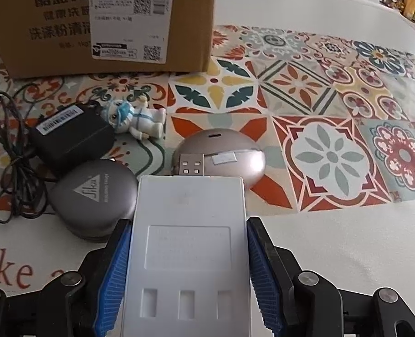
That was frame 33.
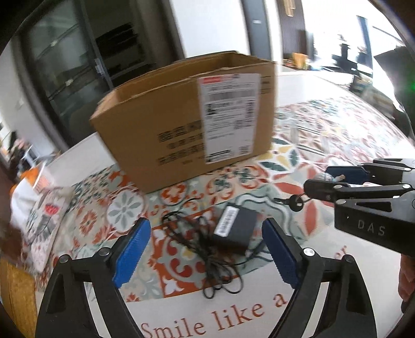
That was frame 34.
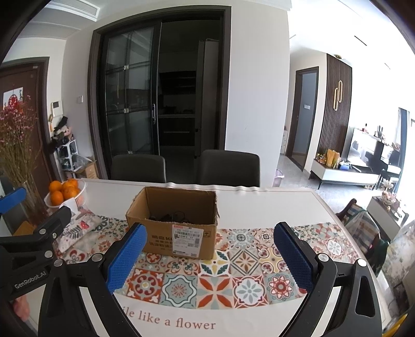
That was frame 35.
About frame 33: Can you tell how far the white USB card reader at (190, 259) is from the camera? 10.4 cm.
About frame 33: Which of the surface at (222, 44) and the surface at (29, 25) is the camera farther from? The surface at (222, 44).
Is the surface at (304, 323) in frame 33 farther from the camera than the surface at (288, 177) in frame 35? No.
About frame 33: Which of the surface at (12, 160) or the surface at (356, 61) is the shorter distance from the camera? The surface at (12, 160).
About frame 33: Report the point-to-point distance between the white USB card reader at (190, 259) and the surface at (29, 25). 25.9 cm.
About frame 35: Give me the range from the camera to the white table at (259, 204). 67.8 cm.
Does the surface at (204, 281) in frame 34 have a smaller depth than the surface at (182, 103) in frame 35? Yes.
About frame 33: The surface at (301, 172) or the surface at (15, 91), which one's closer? The surface at (301, 172).
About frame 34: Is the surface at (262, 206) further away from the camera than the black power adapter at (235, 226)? Yes.
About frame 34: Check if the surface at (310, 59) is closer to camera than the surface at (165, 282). No.
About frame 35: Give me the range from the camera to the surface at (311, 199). 70.9 cm.
